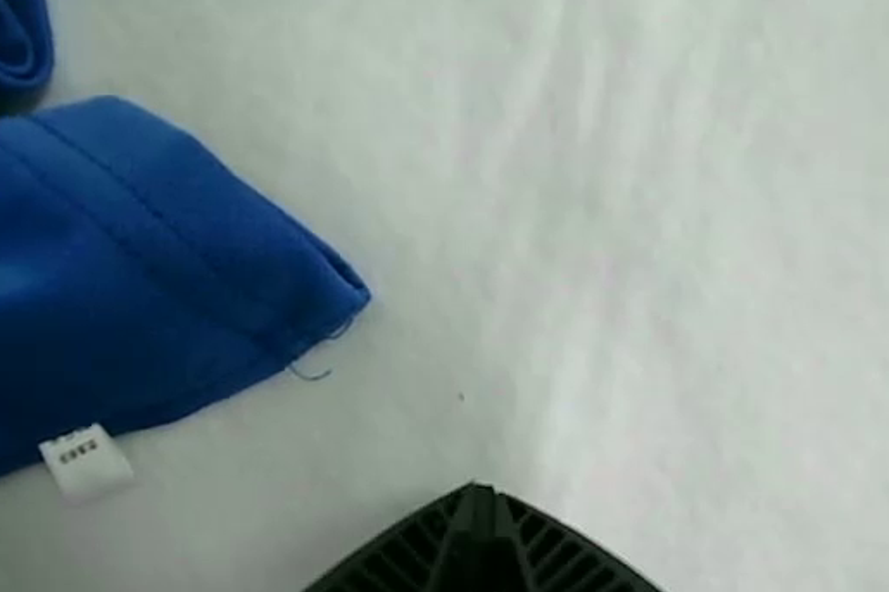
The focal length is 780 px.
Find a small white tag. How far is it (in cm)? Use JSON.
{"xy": [85, 461], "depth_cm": 14.0}
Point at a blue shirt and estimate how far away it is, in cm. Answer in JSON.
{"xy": [119, 278], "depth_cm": 10.7}
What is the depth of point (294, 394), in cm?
13.6
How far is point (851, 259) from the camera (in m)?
0.125
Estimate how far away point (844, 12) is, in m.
0.121
